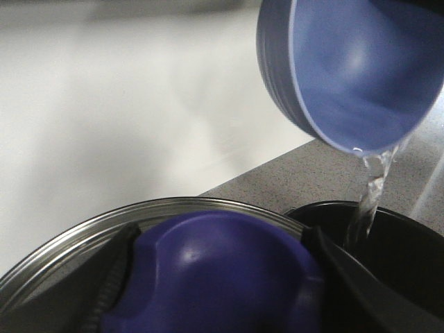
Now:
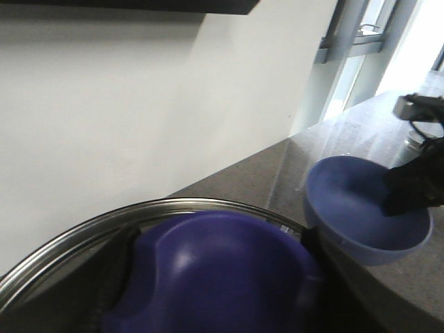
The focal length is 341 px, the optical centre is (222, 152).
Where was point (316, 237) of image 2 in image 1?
on the gripper
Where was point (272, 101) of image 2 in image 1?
hidden
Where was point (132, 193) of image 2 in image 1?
[235, 159]
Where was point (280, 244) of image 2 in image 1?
on the gripper
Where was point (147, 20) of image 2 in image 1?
out of view
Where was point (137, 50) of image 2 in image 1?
[249, 20]
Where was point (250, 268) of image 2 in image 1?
moved
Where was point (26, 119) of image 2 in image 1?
[160, 87]
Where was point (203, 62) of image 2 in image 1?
hidden
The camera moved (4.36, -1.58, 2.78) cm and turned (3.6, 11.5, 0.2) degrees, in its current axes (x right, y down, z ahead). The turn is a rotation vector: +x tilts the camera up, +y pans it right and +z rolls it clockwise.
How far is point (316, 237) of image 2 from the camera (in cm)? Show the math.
Match in image 1: it moves with the camera, so can't triangulate
Estimated depth ~ 11.1 cm
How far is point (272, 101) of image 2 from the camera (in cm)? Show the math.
Match in image 1: hidden, so can't triangulate
Estimated depth ~ 68.3 cm
